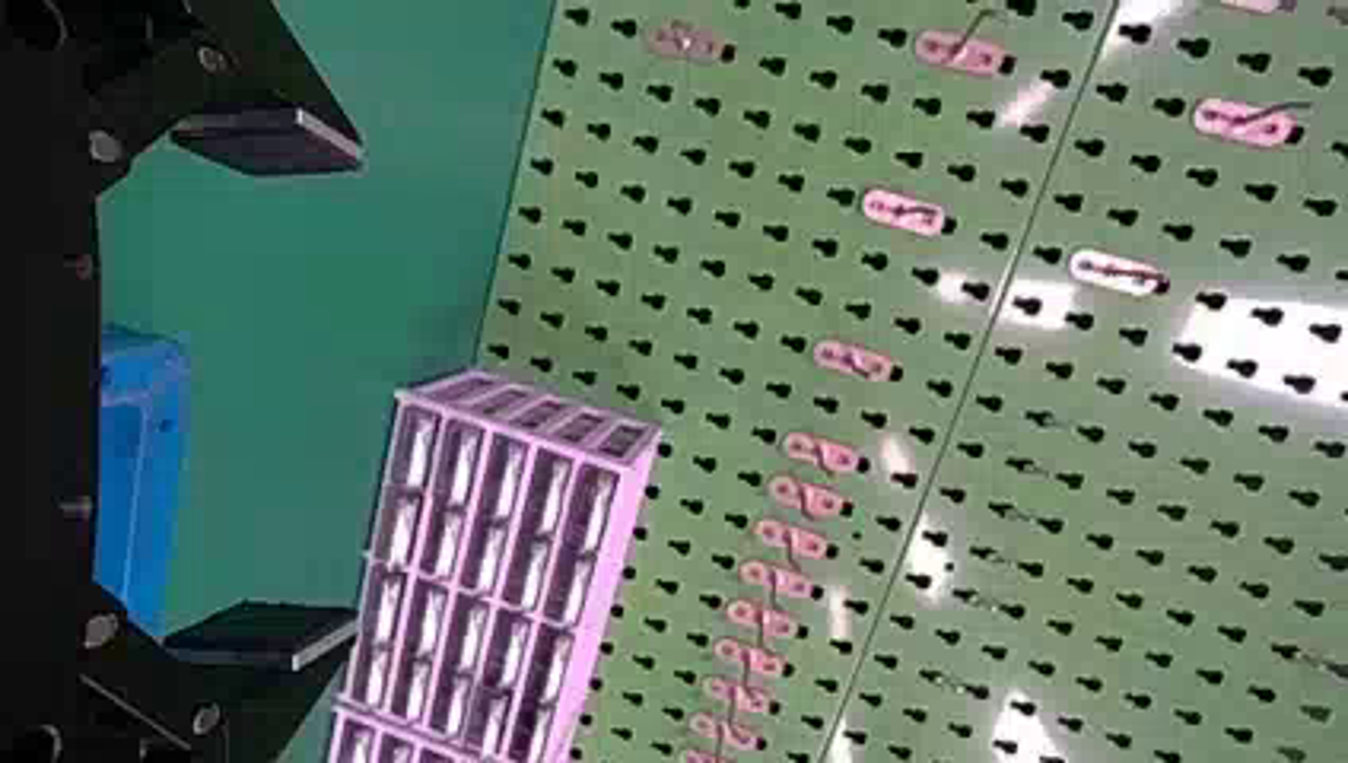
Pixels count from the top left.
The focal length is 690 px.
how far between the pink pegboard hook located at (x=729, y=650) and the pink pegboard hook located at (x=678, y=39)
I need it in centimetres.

The distance of the pink pegboard hook located at (x=729, y=650) from the pink pegboard hook located at (x=678, y=39) is about 63.6 cm.

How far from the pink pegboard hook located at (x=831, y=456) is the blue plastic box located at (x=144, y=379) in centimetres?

Measured in 3D, the distance from the blue plastic box located at (x=144, y=379) to the pink pegboard hook located at (x=831, y=456) is 58.8 cm.

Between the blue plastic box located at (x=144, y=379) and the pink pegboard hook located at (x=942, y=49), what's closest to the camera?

Out of the blue plastic box located at (x=144, y=379) and the pink pegboard hook located at (x=942, y=49), closest to the camera is the blue plastic box.

